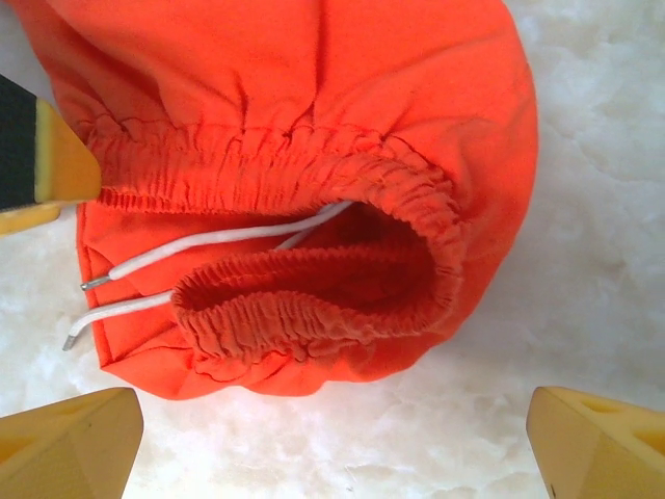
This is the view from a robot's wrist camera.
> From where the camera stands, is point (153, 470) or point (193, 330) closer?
point (193, 330)
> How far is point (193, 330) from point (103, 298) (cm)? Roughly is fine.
8
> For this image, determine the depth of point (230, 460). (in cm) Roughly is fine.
19
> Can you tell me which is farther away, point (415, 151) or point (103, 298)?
point (103, 298)
